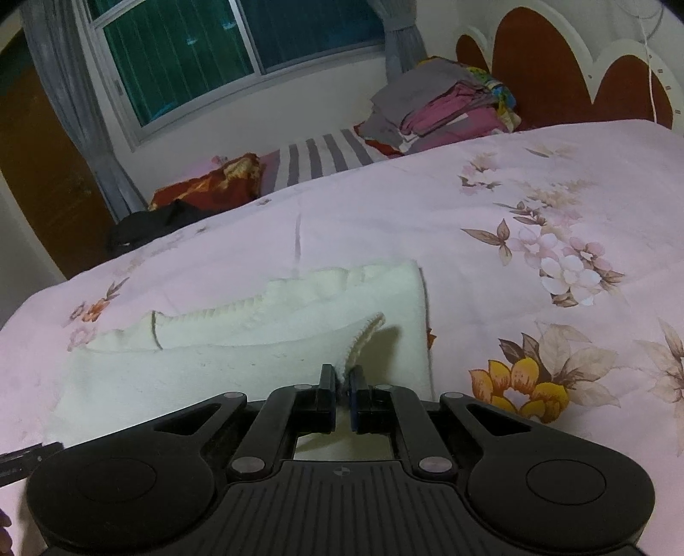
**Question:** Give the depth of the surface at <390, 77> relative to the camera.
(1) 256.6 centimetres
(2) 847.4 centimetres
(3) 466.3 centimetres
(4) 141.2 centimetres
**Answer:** 4

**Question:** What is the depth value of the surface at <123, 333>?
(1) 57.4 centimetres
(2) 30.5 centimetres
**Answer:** 2

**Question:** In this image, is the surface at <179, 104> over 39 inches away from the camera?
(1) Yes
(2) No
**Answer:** 1

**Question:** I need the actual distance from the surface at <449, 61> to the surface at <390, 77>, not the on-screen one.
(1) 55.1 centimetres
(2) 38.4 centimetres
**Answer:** 2

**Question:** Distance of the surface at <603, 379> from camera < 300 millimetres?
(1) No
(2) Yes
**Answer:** 2

